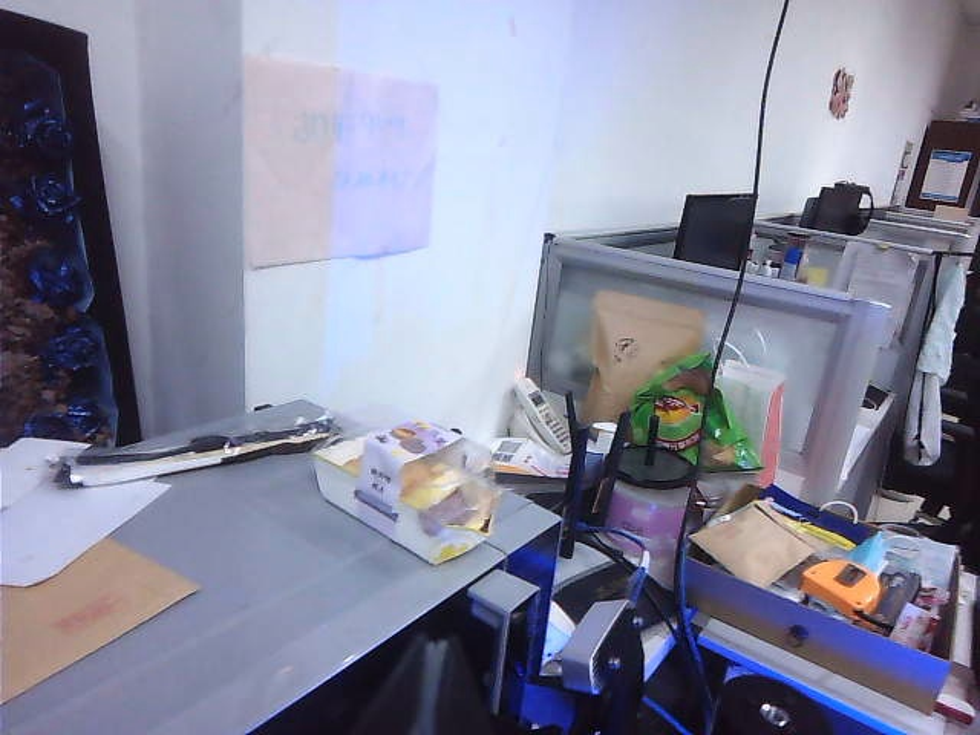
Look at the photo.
Question: My fingers vs the envelope @ (x=77, y=614): how far apart, left to right? (Unit: centimetres)
Answer: 22.6 centimetres left

Question: Give the along-axis distance from the fingertip plane to the envelope @ (x=77, y=614). (Unit: centimetres)
Answer: 20.2 centimetres

